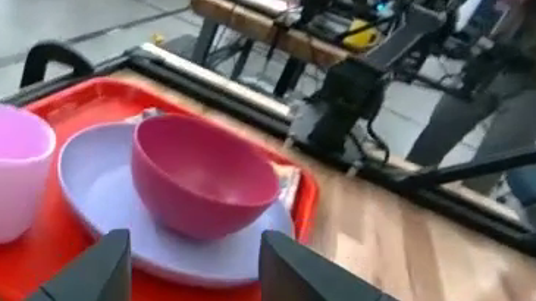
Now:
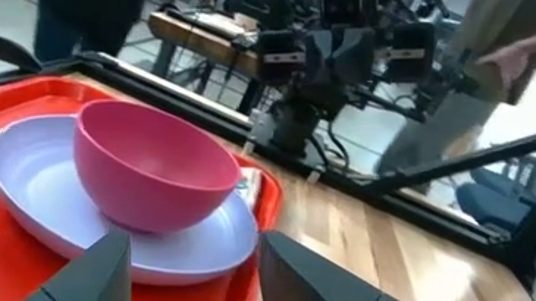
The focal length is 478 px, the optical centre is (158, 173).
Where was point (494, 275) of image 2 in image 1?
[528, 272]
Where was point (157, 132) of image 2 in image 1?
[203, 142]
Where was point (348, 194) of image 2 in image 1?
[385, 188]
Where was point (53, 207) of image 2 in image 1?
[111, 213]
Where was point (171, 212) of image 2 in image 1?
[213, 222]
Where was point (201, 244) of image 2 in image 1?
[242, 251]
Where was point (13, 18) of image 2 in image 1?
out of view
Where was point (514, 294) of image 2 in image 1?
out of view
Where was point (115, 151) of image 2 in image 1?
[165, 161]
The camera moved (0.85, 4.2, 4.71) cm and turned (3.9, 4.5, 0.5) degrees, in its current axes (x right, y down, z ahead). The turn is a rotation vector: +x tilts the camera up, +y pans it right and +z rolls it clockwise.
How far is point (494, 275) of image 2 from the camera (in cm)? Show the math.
Match in image 1: (528, 272)
Lens distortion: too large to triangulate
Depth by eye ~ 64.1 cm
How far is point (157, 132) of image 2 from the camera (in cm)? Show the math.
Match in image 1: (203, 142)
Lens distortion: small
Corrected for the turn = (203, 142) rotated by (-3.9, -4.5, -0.5) degrees = (165, 174)
Disparity in y = 174 - 132 = 42 px
Pixels from centre = 174 - 173 = 1 px
Depth = (focal length * move down - pixels from centre * move ahead) / disparity = (478 * 4.2 - 1 * 4.71) / 42 = (2007.6 - 4.71) / 42 = 2002.89 / 42 = 47.7 cm
